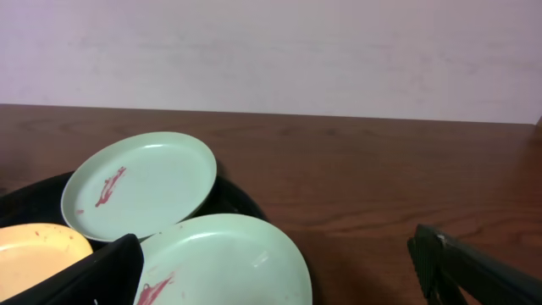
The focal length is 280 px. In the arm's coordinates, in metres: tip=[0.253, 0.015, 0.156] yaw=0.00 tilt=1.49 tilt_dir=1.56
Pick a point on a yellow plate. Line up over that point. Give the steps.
Yellow plate: at (34, 249)
Going straight down, the gripper lands: below the picture
Error right in the picture ≈ -0.241 m
Error up in the picture ≈ 0.130 m
Picture right, in the arm's axes = (cos(yaw), sin(yaw)) = (cos(0.00), sin(0.00)) = (1.000, 0.000)
Picture up, in the arm's axes = (-sin(yaw), cos(yaw)) = (0.000, 1.000)
Move = error right × picture right + error up × picture up = -0.241 × (1.000, 0.000) + 0.130 × (0.000, 1.000) = (-0.241, 0.130) m
Goal = tip + move = (0.253, 0.015) + (-0.241, 0.130) = (0.012, 0.145) m
Distance to move = √((-0.241)² + 0.130²) = 0.274 m
Already lined up (within 0.02 m)? 0.274 ≥ 0.02, so no
